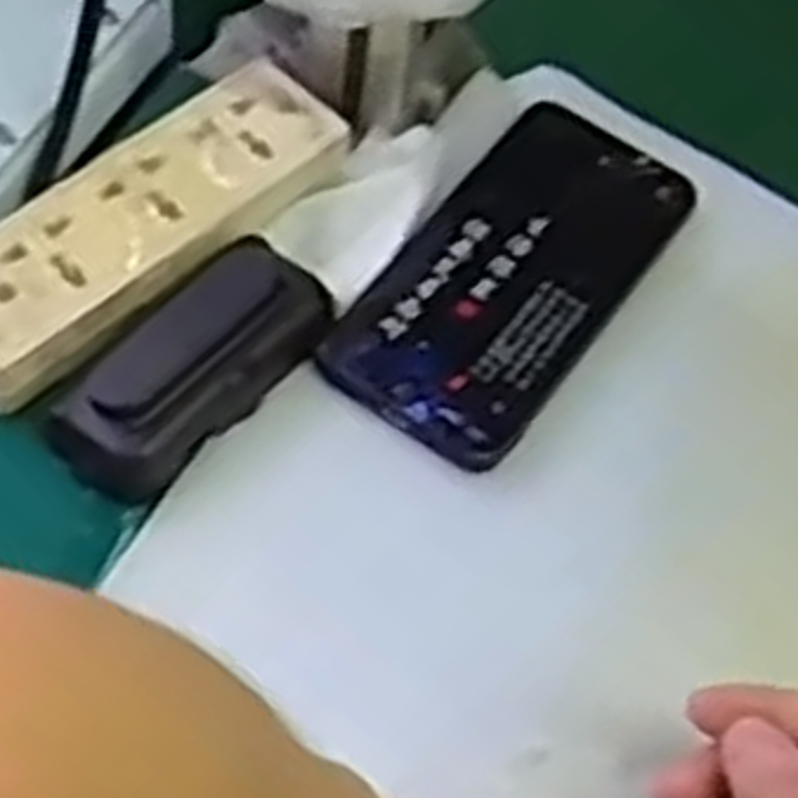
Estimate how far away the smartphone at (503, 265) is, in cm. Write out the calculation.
Opposite edges: (615, 136), (393, 426)
Physical span across the view ≈ 13.2 cm
Span in pixels = sqrt((615 - 393)^2 + (426 - 136)^2) = 365 px
Focal length ≈ 1730 px
Depth = focal length * physical span / span in pixels = 1730 * 13.2 / 365 = 62.6 cm
